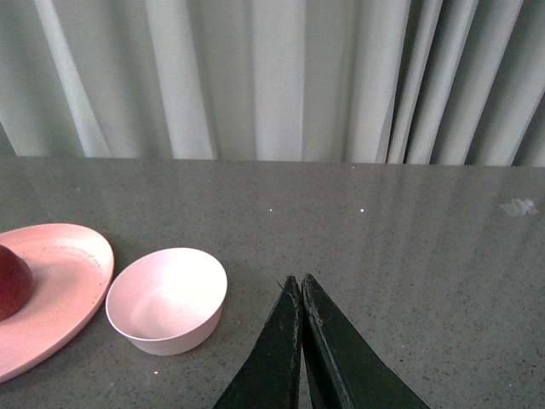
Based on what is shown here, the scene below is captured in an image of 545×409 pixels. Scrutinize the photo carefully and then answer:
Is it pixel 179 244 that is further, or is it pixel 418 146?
pixel 418 146

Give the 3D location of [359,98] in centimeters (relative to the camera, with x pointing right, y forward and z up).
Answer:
(15.4, 60.0, 19.5)

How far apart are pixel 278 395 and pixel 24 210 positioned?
2.076ft

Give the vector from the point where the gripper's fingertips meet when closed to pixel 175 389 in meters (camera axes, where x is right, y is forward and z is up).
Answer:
(-0.095, 0.202, -0.141)

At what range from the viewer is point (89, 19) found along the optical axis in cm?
55.4

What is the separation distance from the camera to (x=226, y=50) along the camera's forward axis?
590 millimetres

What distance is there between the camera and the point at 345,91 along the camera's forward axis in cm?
61.1

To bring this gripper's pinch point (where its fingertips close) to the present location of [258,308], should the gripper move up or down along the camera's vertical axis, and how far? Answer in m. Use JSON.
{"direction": "down", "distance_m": 0.090}

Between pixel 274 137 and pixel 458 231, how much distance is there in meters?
0.36

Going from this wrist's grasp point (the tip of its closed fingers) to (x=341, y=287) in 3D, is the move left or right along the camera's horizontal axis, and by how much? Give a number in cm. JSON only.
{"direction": "right", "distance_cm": 7.4}

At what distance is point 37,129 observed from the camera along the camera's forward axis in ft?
2.30

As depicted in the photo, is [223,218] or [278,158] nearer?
[223,218]

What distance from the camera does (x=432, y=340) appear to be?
0.34 m

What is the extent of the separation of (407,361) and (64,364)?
0.33 m

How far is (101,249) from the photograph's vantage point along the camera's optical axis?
43.3 cm

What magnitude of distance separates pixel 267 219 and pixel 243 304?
167 mm

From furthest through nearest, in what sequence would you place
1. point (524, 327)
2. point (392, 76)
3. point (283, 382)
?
1. point (392, 76)
2. point (524, 327)
3. point (283, 382)

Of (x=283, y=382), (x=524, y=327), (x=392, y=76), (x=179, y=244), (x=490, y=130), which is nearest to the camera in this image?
(x=283, y=382)

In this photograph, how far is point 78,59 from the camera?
0.58 metres

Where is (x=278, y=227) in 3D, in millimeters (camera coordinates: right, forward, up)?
(9, 505, -29)

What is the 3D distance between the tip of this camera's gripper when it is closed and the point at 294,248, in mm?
367

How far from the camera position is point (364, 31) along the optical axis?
1.765ft

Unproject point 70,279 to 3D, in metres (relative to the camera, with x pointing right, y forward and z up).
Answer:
(-0.247, 0.411, -0.087)

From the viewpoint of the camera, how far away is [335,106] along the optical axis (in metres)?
0.62

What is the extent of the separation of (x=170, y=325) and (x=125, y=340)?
4.6 centimetres

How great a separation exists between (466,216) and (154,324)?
47.6 cm

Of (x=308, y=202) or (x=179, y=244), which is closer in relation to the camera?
(x=179, y=244)
